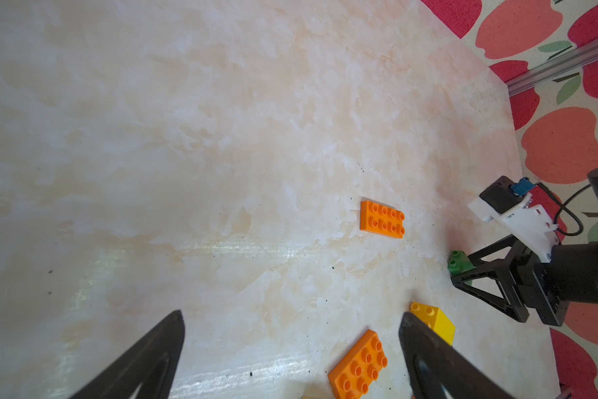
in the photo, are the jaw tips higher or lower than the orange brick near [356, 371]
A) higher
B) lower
A) higher

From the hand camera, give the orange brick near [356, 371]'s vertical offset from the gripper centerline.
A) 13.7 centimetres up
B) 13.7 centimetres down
B) 13.7 centimetres down

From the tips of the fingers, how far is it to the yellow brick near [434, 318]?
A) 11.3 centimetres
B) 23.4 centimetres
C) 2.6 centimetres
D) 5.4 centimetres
B) 23.4 centimetres

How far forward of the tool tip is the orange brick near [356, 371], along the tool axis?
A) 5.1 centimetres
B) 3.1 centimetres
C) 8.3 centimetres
A) 5.1 centimetres

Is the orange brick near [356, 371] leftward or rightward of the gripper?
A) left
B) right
B) right

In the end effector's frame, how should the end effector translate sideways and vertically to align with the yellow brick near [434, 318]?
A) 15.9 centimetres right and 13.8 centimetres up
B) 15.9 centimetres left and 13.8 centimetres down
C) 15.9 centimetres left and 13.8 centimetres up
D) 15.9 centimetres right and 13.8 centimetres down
D) 15.9 centimetres right and 13.8 centimetres down

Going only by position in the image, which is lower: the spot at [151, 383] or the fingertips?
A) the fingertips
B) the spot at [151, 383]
B) the spot at [151, 383]

